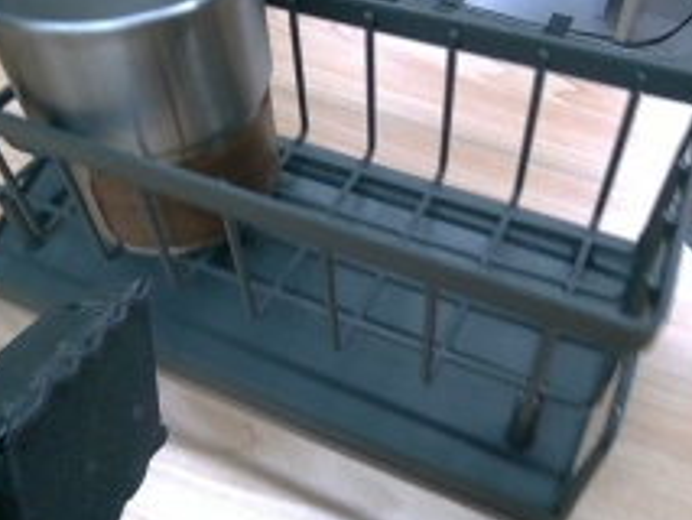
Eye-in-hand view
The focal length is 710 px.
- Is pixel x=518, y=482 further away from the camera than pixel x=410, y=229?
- No
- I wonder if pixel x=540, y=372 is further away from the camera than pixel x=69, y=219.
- No
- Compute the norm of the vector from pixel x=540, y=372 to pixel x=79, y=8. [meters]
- 0.171 meters
